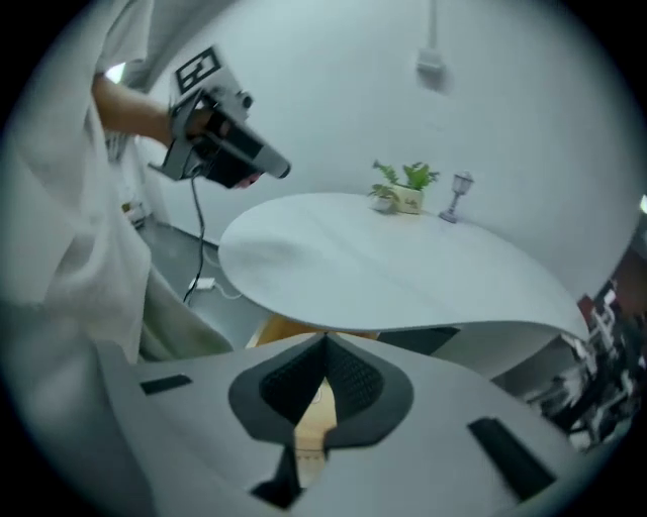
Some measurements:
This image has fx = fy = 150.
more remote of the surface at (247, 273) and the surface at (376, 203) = surface at (376, 203)
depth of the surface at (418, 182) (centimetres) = 42.0
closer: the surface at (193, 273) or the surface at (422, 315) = surface at (422, 315)
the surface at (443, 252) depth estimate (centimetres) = 28.6
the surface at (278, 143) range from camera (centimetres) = 65.7
